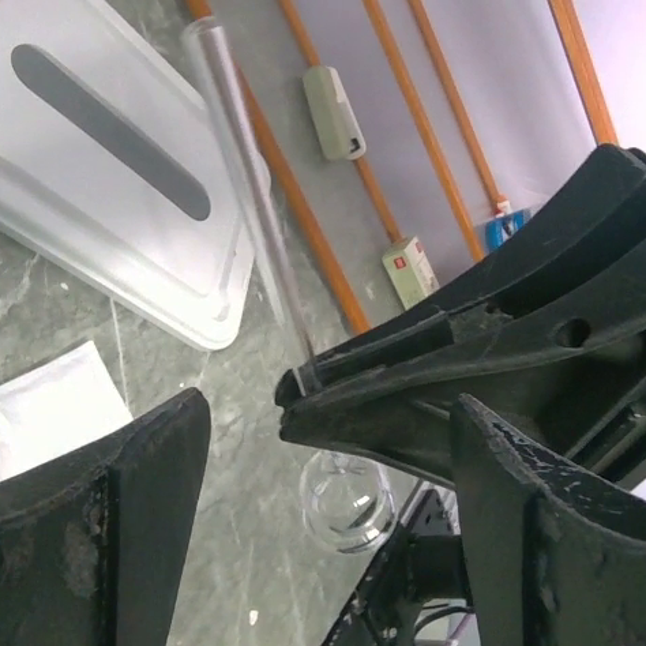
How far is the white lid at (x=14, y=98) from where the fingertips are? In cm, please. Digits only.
33.5
